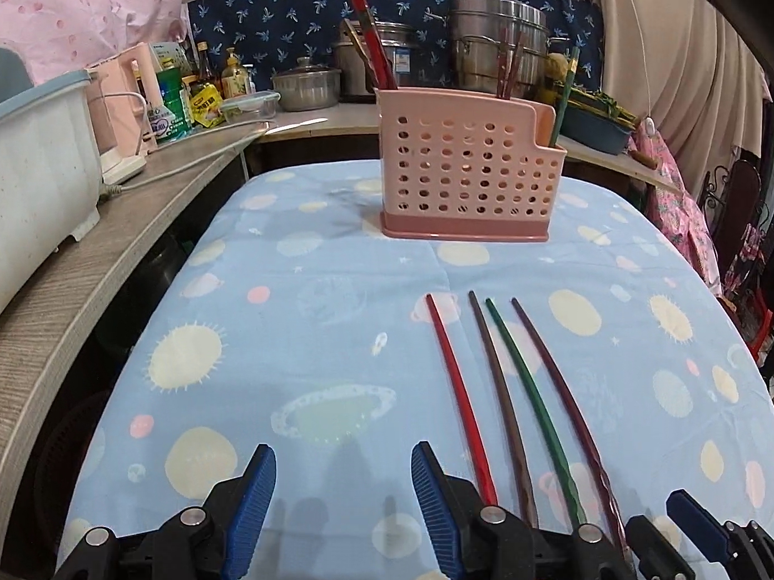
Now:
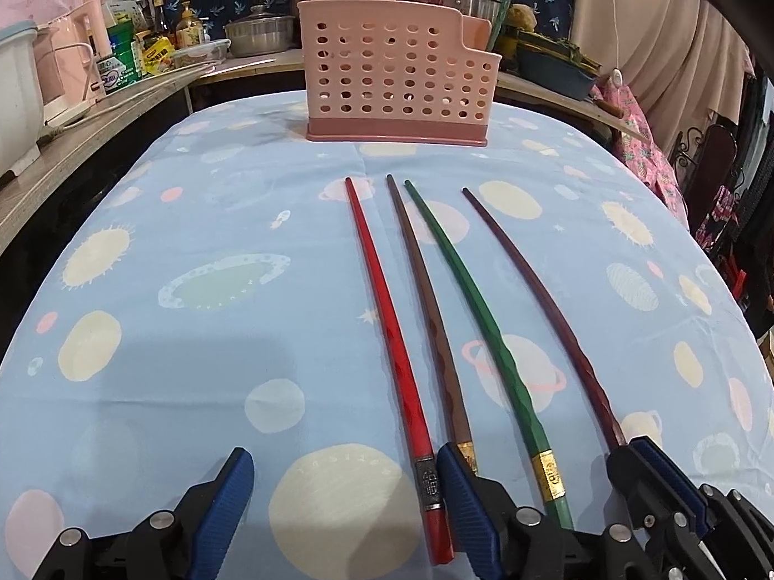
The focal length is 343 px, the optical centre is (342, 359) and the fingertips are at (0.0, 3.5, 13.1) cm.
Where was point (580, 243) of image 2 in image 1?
[632, 355]
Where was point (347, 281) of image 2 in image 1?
[445, 419]
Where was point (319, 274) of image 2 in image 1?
[422, 411]
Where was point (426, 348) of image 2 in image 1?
[512, 484]
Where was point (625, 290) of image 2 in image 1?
[667, 399]
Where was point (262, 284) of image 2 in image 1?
[374, 419]
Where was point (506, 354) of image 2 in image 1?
[571, 481]
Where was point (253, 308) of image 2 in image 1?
[368, 445]
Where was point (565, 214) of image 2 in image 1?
[620, 322]
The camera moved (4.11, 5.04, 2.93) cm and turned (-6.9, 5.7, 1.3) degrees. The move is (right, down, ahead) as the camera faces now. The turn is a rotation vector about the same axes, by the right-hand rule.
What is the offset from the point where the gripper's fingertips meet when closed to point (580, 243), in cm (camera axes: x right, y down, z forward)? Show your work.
Same point in image 1: (632, 355)
Lens distortion: too large to triangulate
Depth by eye ≈ 19.5 cm
Right of the camera ≈ 17.5 cm
Down from the camera ≈ -8.5 cm
Offset = (right, down, depth) - fingertips = (17.5, -8.5, 19.5) - (0.0, 3.5, 13.1) = (17.5, -12.0, 6.4) cm
Between the fingers? no
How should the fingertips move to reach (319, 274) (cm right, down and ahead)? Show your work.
Same point in image 1: (422, 411)
Lens distortion: small
Without the rotation = (422, 411) rotated by (6.9, -5.7, -1.3) degrees = (387, 367)
Shift in y = 367 - 274 = 93 px
Pixels from centre = 367 - 359 = 8 px
Depth = (focal length · move down - pixels from centre · move ahead) / shift = (343 · 5.04 - 8 · 2.93) / 93 = (1728.72 - 23.44) / 93 = 1705.28 / 93 = 18.3 cm
Right of the camera = (x - centre x) · depth / focal length = (319 - 342) · 18.3 / 343 = -1.2 cm
Down from the camera = (y - centre y) · depth / focal length = (274 - 359) · 18.3 / 343 = -4.5 cm
Offset = (right, down, depth) - fingertips = (-1.2, -4.5, 18.3) - (0.0, 3.5, 13.1) = (-1.2, -8.0, 5.2) cm
Between the fingers? no
